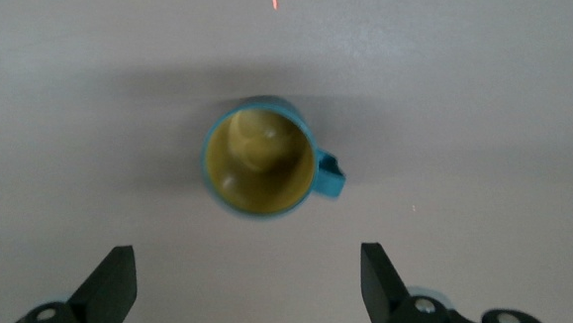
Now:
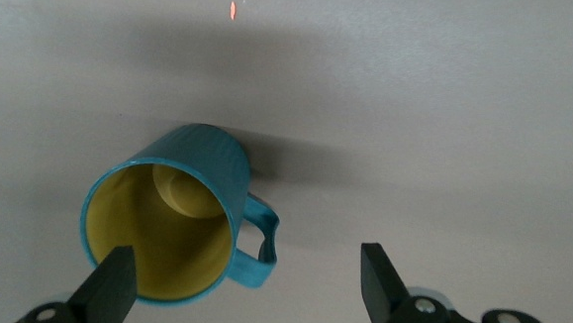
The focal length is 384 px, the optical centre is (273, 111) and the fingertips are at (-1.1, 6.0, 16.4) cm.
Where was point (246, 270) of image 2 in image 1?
[327, 187]
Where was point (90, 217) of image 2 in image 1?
[206, 163]
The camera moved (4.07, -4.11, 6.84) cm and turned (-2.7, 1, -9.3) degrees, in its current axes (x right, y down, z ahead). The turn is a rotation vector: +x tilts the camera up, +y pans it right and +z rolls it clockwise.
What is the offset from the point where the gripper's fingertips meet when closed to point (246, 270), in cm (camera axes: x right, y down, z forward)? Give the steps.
Match in image 1: (327, 187)
Lens distortion: small
With the camera's turn undone = (327, 187) rotated by (2.7, -1, 9.3) degrees = (308, 175)
Disparity in y = 175 - 270 = -95 px
Pixels from centre = 175 - 111 = 64 px
Depth = (focal length * move down - pixels from centre * move ahead) / disparity = (384 * (-4.11) - 64 * 6.84) / (-95) = (-1578.24 - 437.76) / (-95) = -2016 / (-95) = 21.2 cm
Right of the camera = (x - centre x) * depth / focal length = (246 - 273) * 21.2 / 384 = -1.5 cm
Down from the camera = (y - centre y) * depth / focal length = (270 - 111) * 21.2 / 384 = 8.8 cm
From the fingertips = (right, down, depth) - fingertips = (-1.5, 8.8, 21.2) - (-1.1, 6.0, 16.4) = (-0.4, 2.8, 4.8) cm
Is that point where the fingertips would close? no
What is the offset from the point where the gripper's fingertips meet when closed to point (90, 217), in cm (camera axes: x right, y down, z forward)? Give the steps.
Match in image 1: (206, 163)
Lens distortion: small
With the camera's turn undone = (206, 163) rotated by (2.7, -1, 9.3) degrees = (193, 133)
Disparity in x = 193 - 90 = 103 px
Pixels from centre = 193 - 273 = -80 px
Depth = (focal length * move right - pixels from centre * move ahead) / disparity = (384 * 4.07 - (-80) * 6.84) / 103 = (1562.88 - (-547.2)) / 103 = 2110.08 / 103 = 20.5 cm
Right of the camera = (x - centre x) * depth / focal length = (90 - 273) * 20.5 / 384 = -9.8 cm
Down from the camera = (y - centre y) * depth / focal length = (217 - 111) * 20.5 / 384 = 5.7 cm
From the fingertips = (right, down, depth) - fingertips = (-9.8, 5.7, 20.5) - (-1.1, 6.0, 16.4) = (-8.7, -0.3, 4.1) cm
Is that point where the fingertips would close? no
